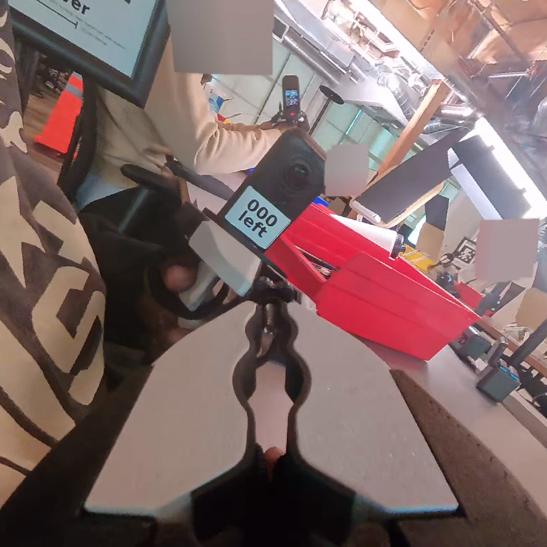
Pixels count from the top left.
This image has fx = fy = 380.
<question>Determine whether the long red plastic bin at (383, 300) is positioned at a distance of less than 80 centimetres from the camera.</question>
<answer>yes</answer>
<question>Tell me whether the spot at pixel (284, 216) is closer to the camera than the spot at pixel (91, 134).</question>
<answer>yes</answer>
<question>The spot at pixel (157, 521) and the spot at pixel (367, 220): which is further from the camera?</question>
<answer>the spot at pixel (367, 220)</answer>
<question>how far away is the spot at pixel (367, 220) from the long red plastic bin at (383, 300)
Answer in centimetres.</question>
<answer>approximately 104.3 centimetres</answer>
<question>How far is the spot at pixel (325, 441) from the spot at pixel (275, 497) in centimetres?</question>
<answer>approximately 11.6 centimetres</answer>
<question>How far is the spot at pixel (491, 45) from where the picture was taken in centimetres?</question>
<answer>approximately 505.7 centimetres</answer>
